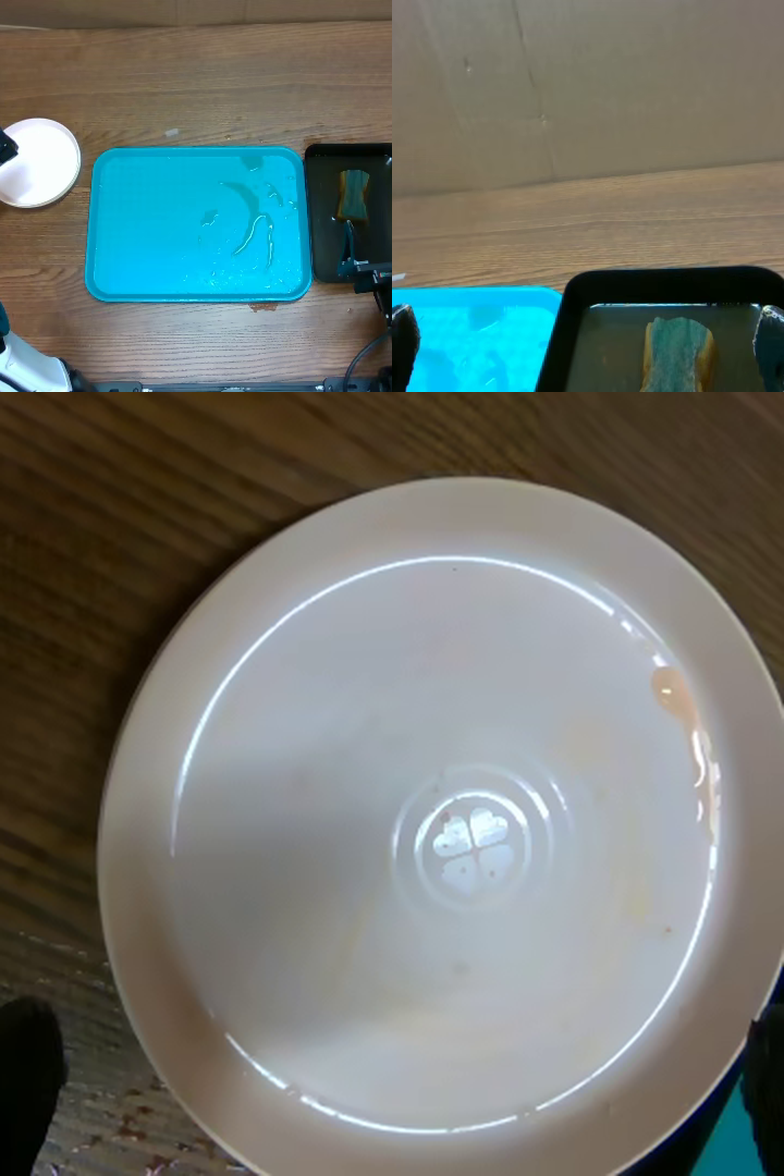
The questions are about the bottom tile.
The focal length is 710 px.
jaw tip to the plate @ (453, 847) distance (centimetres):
10.4
